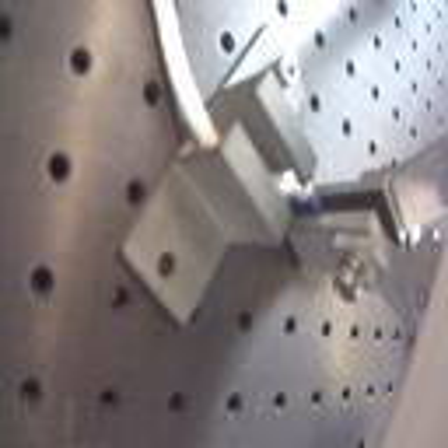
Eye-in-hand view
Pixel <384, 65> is 0mm above the table.
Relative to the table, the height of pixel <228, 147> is 27mm.
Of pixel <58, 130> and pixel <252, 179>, pixel <252, 179> is higher.
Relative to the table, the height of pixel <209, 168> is 18mm.
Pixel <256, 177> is 27mm above the table.
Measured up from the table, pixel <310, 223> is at 18mm.
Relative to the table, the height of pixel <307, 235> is 19mm.
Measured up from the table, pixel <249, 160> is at 27mm.
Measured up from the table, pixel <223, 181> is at 21mm.
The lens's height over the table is 102mm.
